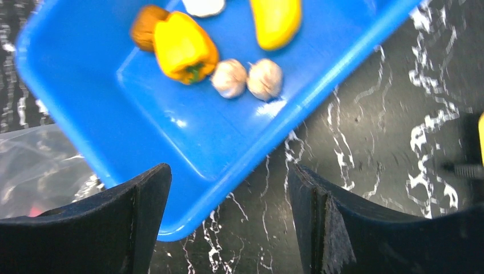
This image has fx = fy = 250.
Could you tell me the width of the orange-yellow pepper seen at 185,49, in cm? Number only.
7

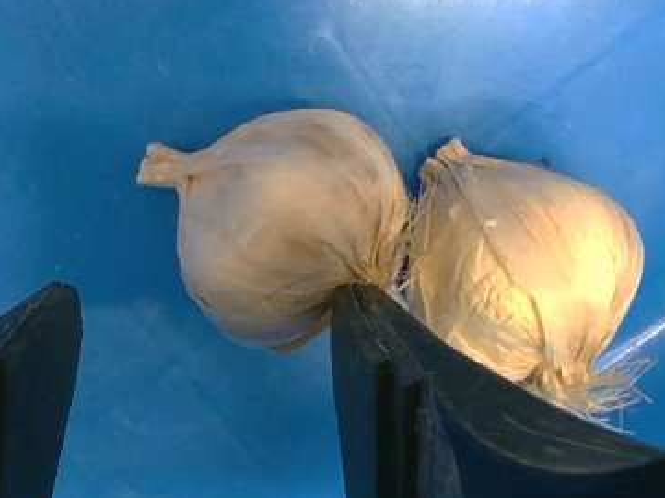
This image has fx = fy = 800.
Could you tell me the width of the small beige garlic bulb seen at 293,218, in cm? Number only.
4

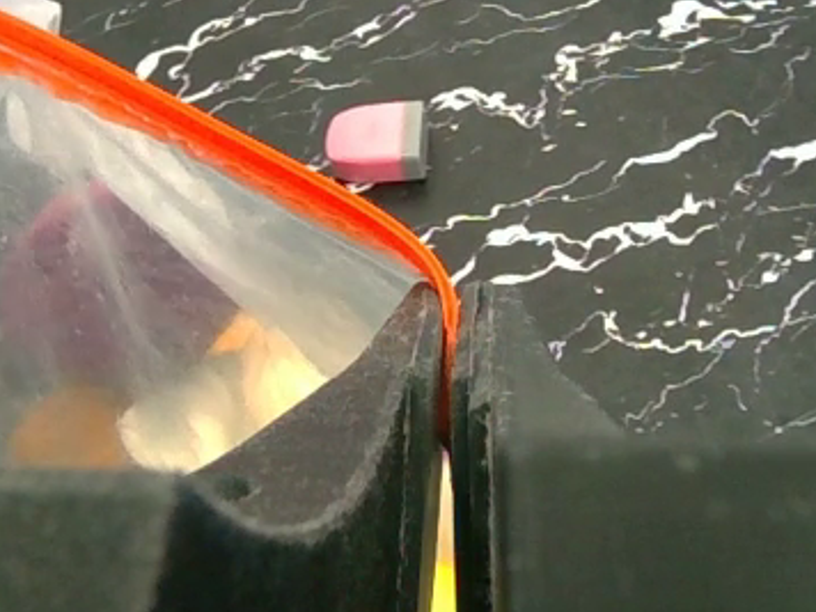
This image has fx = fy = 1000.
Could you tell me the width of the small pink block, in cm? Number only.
5

